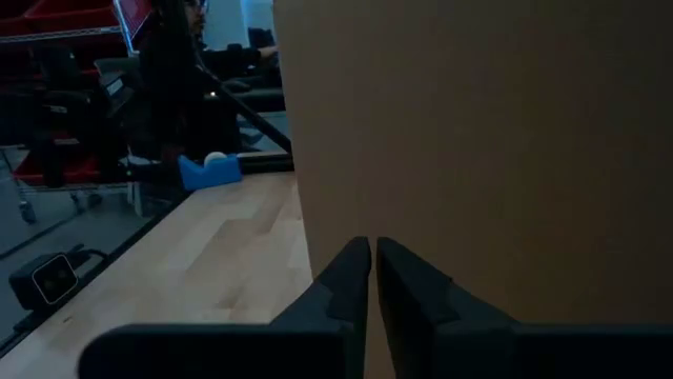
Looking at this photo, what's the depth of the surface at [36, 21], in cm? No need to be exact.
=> 144 cm
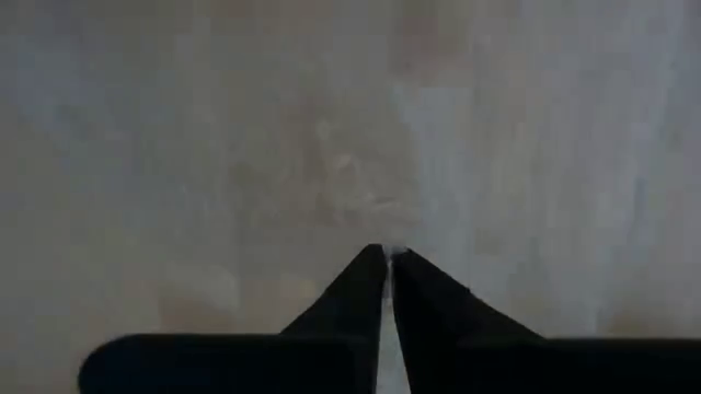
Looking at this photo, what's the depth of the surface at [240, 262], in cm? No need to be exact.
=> 19 cm
